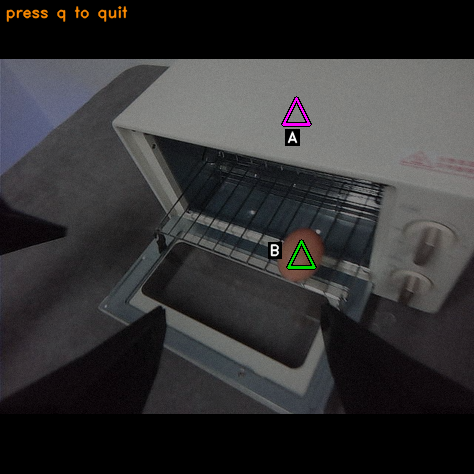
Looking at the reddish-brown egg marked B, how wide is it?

4.8 cm.

